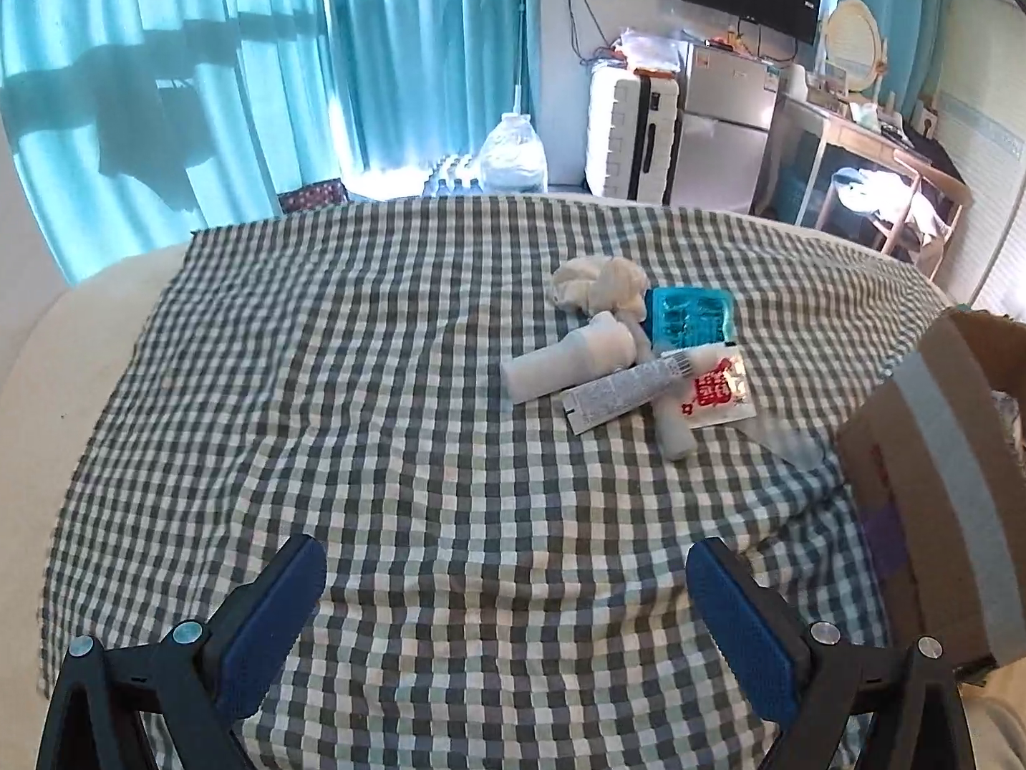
Find a teal blister pack and give the pixel.
Answer: x=691, y=314
At which pixel can you see a checked cloth, and how far away, in mm?
Answer: x=394, y=425, 310mm
Give a pixel on a crumpled white cloth, and its distance along the optical axis in mm.
Answer: x=598, y=282, 333mm
Locate the red-and-white sachet with one point.
Answer: x=719, y=390
